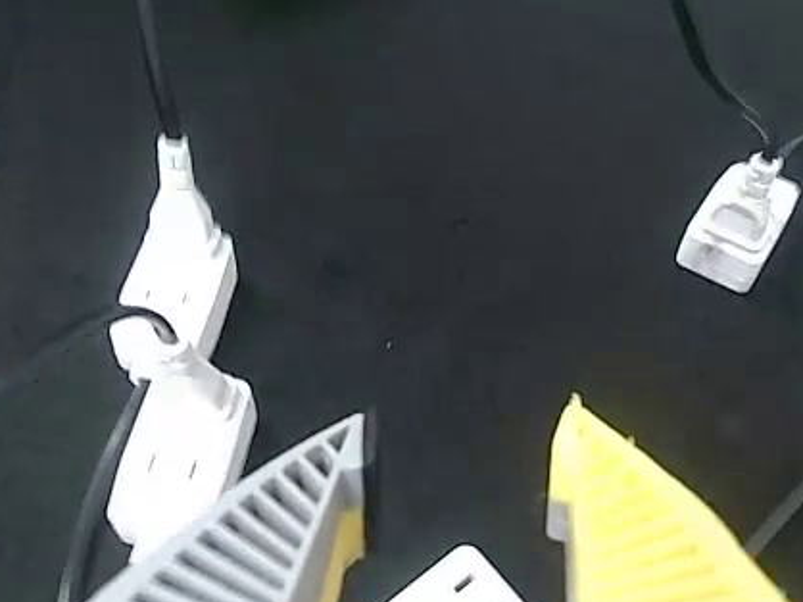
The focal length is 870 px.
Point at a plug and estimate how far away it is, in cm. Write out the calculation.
Pixel: (734, 231)
Opposite edges: (707, 277), (778, 155)
Size in pixels = sqrt((778 - 707)^2 + (277 - 155)^2) = 141 px
Real size ≈ 5.0 cm
Distance from the camera = focal length * real size / size in pixels = 870 * 5.0 / 141 = 30.9 cm
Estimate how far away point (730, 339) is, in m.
0.311
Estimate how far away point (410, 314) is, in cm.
30.7
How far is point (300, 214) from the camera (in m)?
0.333
